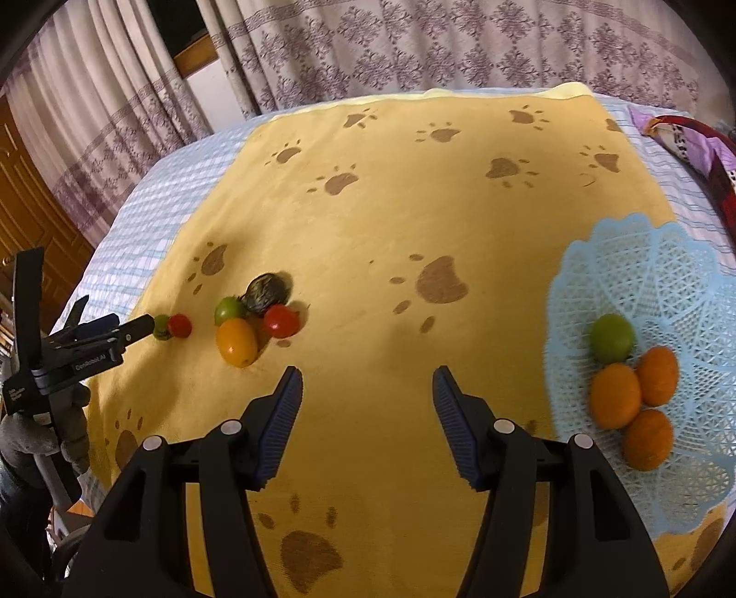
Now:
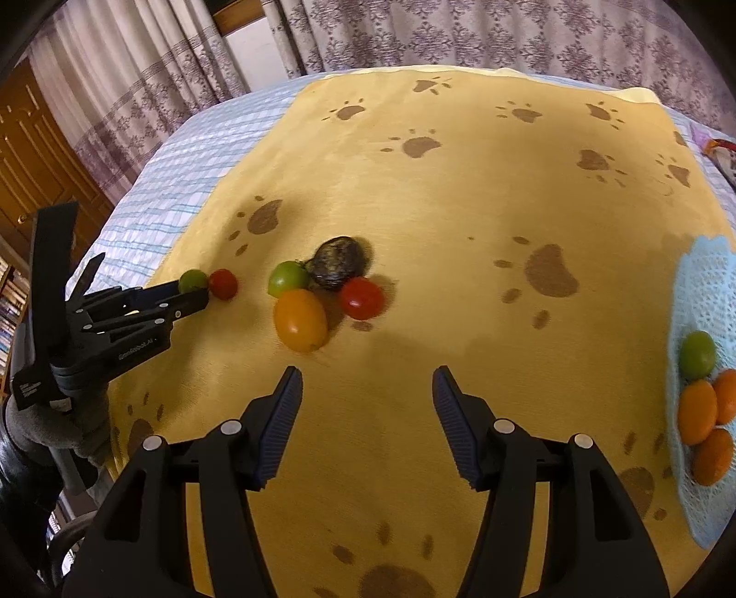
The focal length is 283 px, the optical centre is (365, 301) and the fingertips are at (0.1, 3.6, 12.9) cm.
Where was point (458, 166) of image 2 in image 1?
[370, 197]
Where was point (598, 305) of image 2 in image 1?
[485, 305]
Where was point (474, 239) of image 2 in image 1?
[374, 262]
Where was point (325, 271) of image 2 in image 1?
[254, 302]
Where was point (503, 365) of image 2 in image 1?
[392, 366]
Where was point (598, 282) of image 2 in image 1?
[488, 284]
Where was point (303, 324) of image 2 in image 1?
[238, 345]
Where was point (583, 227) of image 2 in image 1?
[480, 235]
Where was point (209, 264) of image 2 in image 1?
[173, 302]
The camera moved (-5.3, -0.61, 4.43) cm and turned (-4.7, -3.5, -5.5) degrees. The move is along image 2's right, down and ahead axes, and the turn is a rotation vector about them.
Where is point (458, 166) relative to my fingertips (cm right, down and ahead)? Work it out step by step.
Match in image 1: (370, 197)
Lens distortion: too large to triangulate
Estimated depth: about 23.3 cm
Right of the camera: about 8.7 cm
Down from the camera: about -12.6 cm
From the fingertips = (right, down, depth) - fingertips = (8.7, -12.6, 23.3) - (0.1, 3.6, 12.9) = (8.6, -16.2, 10.4) cm
Between the fingers? no
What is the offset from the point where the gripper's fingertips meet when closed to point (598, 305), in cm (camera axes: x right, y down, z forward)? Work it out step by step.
Match in image 1: (485, 305)
Lens distortion: too large to triangulate
Estimated depth: about 13.9 cm
Right of the camera: about 15.4 cm
Down from the camera: about 0.3 cm
From the fingertips = (right, down, depth) - fingertips = (15.4, 0.3, 13.9) - (0.1, 3.6, 12.9) = (15.3, -3.3, 1.0) cm
Between the fingers? no
